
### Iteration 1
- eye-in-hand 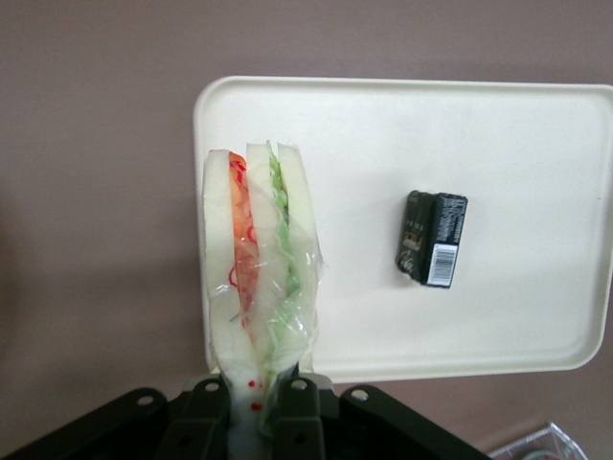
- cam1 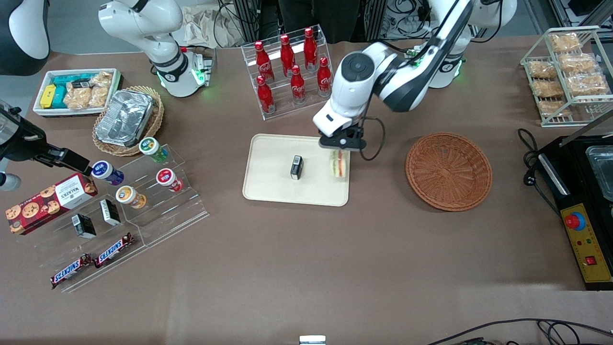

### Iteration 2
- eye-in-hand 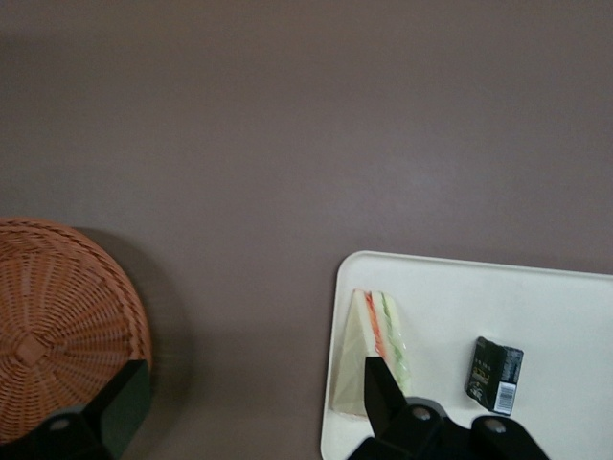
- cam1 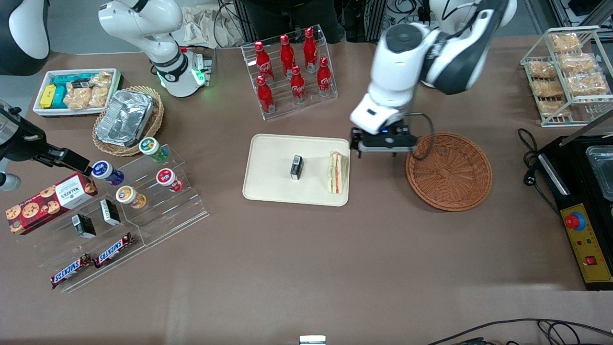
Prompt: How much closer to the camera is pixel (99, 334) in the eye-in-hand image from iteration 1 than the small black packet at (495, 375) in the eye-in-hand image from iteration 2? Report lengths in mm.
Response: 77mm.

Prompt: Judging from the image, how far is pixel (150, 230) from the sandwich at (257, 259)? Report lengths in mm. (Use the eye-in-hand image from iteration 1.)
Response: 199mm.

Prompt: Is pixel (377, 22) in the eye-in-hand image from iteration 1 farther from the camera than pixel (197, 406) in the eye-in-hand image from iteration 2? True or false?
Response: False.

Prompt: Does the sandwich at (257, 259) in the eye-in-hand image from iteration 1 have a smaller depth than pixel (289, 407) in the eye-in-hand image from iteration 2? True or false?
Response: True.

